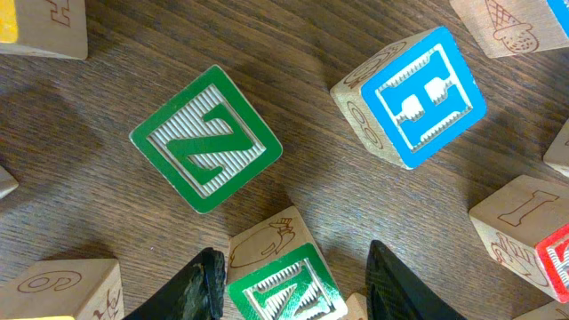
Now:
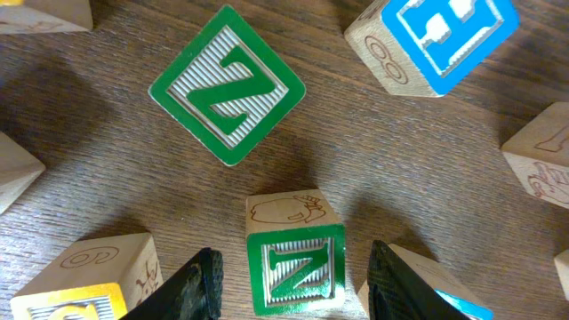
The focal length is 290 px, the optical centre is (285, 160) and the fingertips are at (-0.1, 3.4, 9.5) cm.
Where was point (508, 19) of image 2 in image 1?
[477, 106]
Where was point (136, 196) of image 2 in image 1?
[108, 221]
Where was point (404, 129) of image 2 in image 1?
[378, 185]
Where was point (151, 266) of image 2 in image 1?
[113, 294]
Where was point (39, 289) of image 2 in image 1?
out of view
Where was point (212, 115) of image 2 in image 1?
[189, 164]
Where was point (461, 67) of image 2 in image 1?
[432, 144]
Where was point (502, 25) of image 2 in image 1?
[471, 111]
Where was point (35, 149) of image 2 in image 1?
[10, 166]
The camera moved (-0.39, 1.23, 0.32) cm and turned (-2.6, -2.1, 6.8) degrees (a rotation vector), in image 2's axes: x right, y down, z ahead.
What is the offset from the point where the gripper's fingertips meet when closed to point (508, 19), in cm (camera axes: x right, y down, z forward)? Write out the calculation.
In image 1: (477, 106)
Lens distortion: small
With the camera's turn undone = (477, 106) rotated by (2.6, 2.1, -6.8) degrees = (486, 67)
Disparity in y = 67 - 19 = 48 px
Pixels from centre = 67 - 160 = -93 px
Depth = (focal length * move down - pixels from centre * move ahead) / disparity = (290 * 1.23 - (-93) * 0.32) / 48 = (356.7 - (-29.76)) / 48 = 386.46 / 48 = 8.1 cm
Right of the camera = (x - centre x) * depth / focal length = (508 - 285) * 8.1 / 290 = 6.2 cm
Down from the camera = (y - centre y) * depth / focal length = (19 - 160) * 8.1 / 290 = -3.9 cm
From the fingertips = (right, down, depth) - fingertips = (6.2, -3.9, 8.1) - (-0.1, 3.4, 9.5) = (6.3, -7.3, -1.4) cm
Between the fingers? no
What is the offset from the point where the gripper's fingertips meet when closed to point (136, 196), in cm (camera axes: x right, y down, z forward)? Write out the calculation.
In image 1: (108, 221)
Lens distortion: small
With the camera's turn undone = (108, 221) rotated by (2.6, 2.1, -6.8) degrees = (131, 226)
Disparity in y = 226 - 196 = 30 px
Pixels from centre = 226 - 160 = 66 px
Depth = (focal length * move down - pixels from centre * move ahead) / disparity = (290 * 1.23 - 66 * 0.32) / 30 = (356.7 - 21.12) / 30 = 335.58 / 30 = 11.2 cm
Right of the camera = (x - centre x) * depth / focal length = (136 - 285) * 11.2 / 290 = -5.8 cm
Down from the camera = (y - centre y) * depth / focal length = (196 - 160) * 11.2 / 290 = 1.4 cm
From the fingertips = (right, down, depth) - fingertips = (-5.8, 1.4, 11.2) - (-0.1, 3.4, 9.5) = (-5.7, -2.0, 1.7) cm
Between the fingers? no
